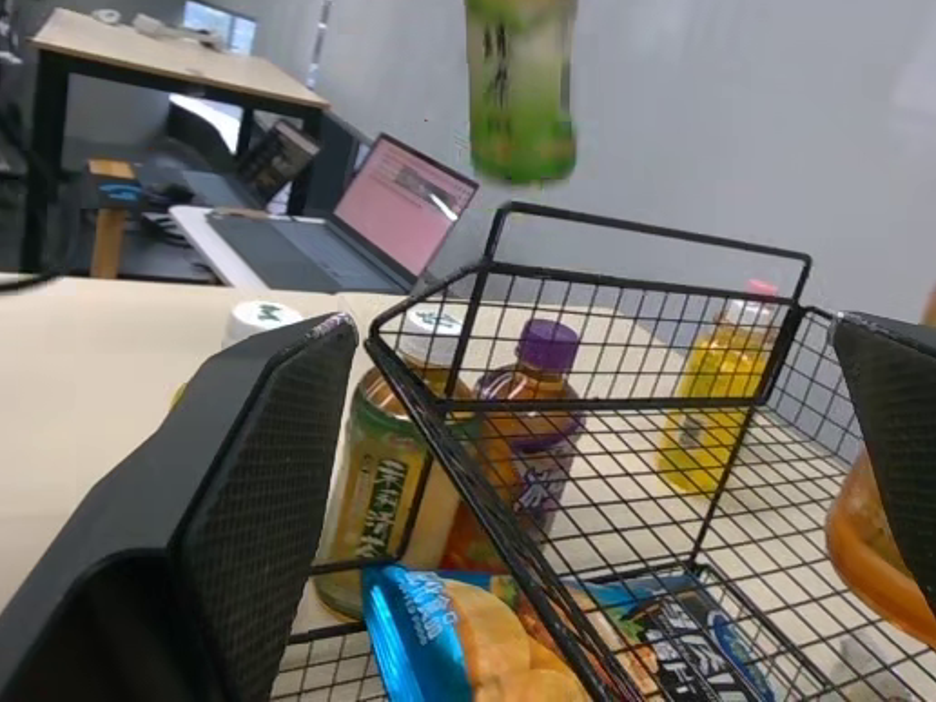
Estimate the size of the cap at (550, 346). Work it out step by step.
True span ≈ 3.1 cm
Edge pixels: (521, 335), (575, 356)
Span in pixels = √((575 - 521)² + (356 - 335)²) = 58 px
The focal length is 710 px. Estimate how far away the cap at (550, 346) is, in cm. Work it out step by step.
Distance = focal length · true span / span in pixels = 710 · 3.1 / 58 = 37.9 cm
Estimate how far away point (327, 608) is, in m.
0.335
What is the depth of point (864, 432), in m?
0.099
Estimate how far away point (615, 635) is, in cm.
28.1
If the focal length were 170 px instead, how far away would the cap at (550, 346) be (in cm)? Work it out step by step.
Distance = focal length · true span / span in pixels = 170 · 3.1 / 58 = 9.1 cm
